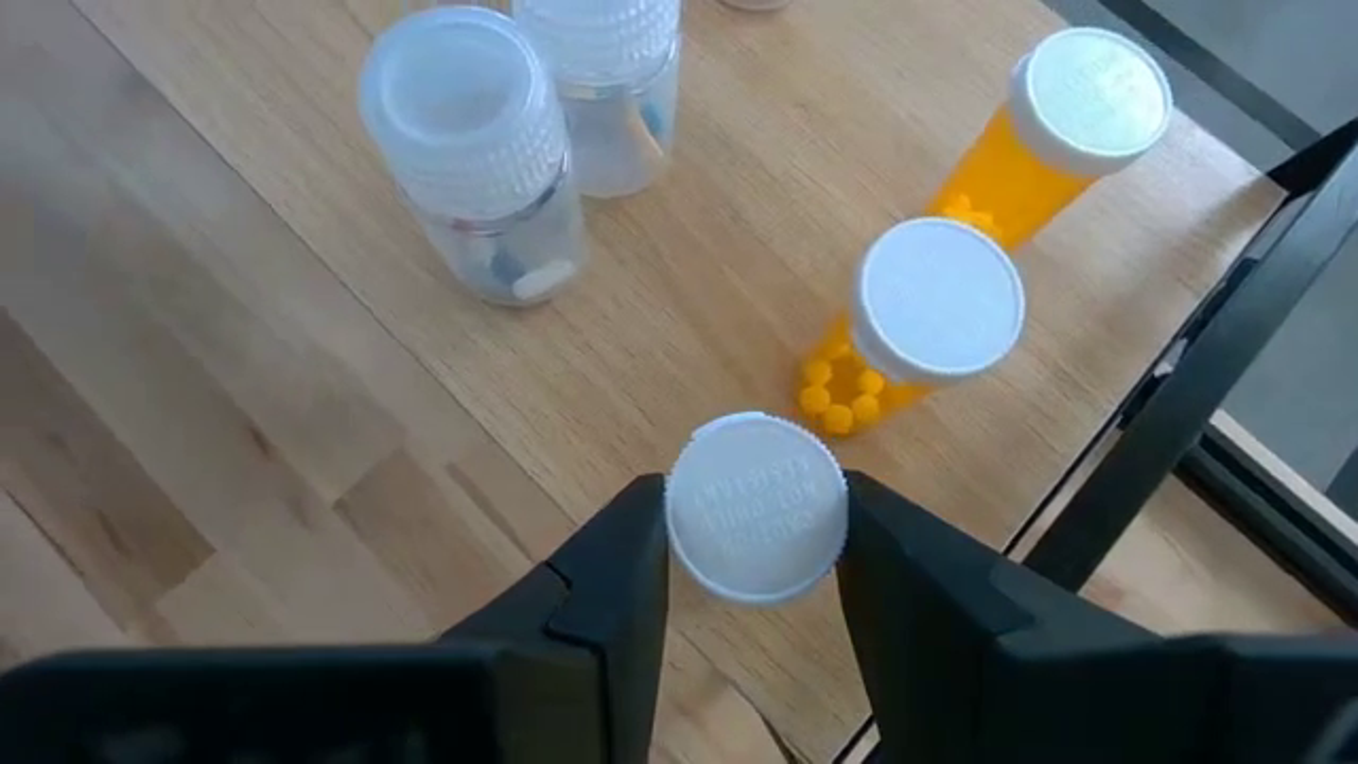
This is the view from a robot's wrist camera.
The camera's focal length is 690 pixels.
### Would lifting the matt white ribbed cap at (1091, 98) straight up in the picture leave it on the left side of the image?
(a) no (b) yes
(a) no

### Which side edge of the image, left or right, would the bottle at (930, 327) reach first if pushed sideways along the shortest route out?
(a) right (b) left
(a) right

